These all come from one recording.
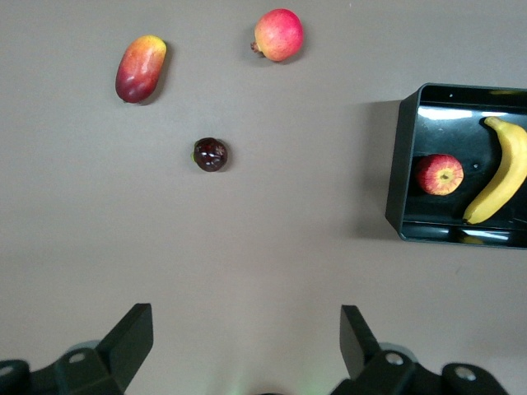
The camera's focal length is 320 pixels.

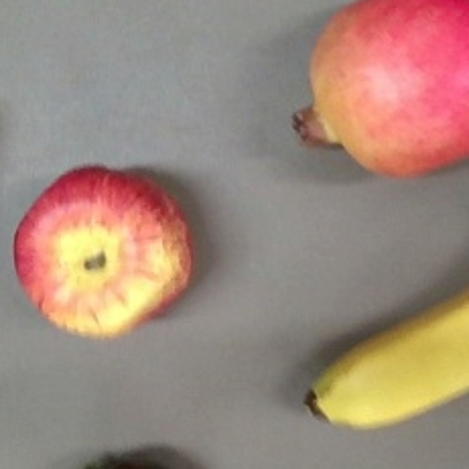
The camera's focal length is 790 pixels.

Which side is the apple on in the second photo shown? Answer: left
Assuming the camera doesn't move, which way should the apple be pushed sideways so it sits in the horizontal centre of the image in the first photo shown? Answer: left
